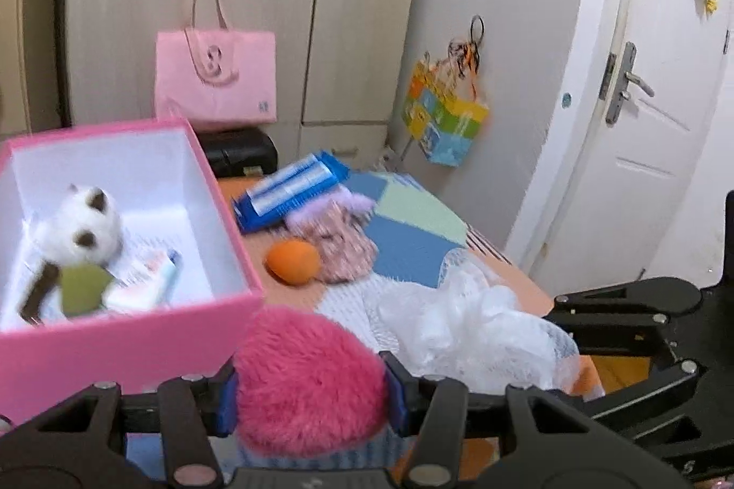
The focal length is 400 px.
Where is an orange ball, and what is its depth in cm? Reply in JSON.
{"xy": [294, 260], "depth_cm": 35.7}
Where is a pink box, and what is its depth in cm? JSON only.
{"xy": [62, 355], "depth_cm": 16.2}
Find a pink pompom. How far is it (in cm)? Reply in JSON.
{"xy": [312, 386], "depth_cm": 12.2}
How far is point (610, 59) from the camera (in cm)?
65.3
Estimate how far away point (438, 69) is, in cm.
95.0
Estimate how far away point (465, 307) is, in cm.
14.9
